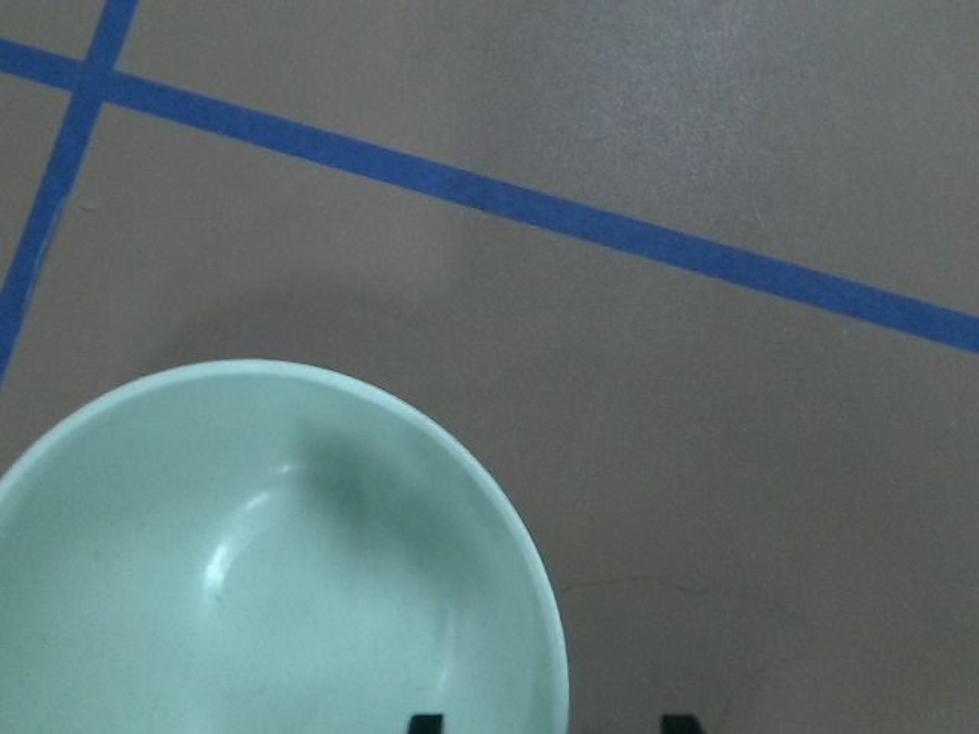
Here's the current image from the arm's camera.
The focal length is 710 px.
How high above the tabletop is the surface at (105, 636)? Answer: It's 0.9 inches up.
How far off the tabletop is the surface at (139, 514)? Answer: It's 1.0 inches up.
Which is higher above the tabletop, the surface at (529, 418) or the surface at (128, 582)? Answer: It's the surface at (128, 582).
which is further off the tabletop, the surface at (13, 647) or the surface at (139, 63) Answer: It's the surface at (13, 647).
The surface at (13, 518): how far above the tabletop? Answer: It's 2.1 inches up.
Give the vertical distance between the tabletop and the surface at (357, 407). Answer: It's 2.0 inches up.
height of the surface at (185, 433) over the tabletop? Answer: Its height is 1.6 inches.
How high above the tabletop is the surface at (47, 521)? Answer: It's 1.8 inches up.
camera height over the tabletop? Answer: The camera is at 8.1 inches.
